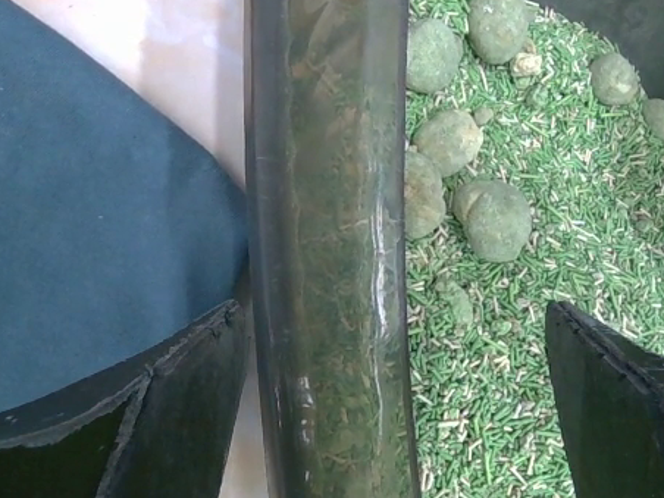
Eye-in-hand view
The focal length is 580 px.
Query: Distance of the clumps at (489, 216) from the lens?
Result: about 22.8 centimetres
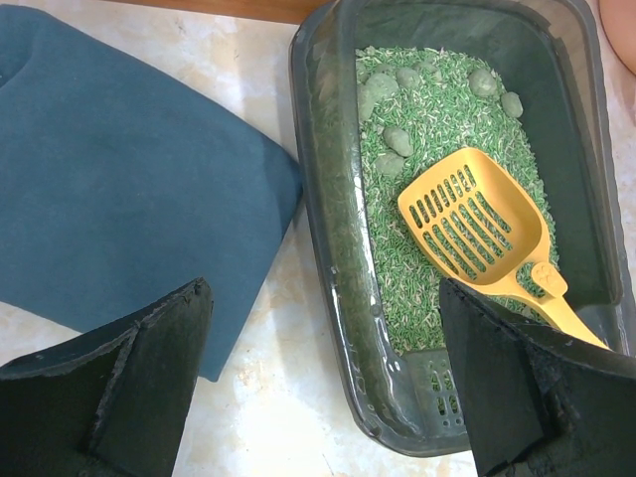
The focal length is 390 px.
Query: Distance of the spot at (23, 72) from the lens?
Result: about 24.4 centimetres
